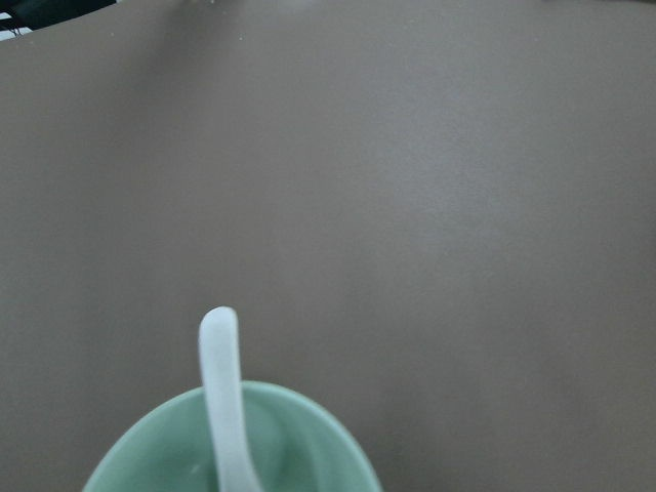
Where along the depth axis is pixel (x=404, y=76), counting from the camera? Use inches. 14.3 in
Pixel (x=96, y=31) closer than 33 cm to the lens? no
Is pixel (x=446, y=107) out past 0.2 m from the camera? yes
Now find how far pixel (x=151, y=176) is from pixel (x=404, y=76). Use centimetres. 20.5 cm
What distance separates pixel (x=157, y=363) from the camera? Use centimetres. 28.1 cm
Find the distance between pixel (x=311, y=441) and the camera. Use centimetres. 21.8 cm
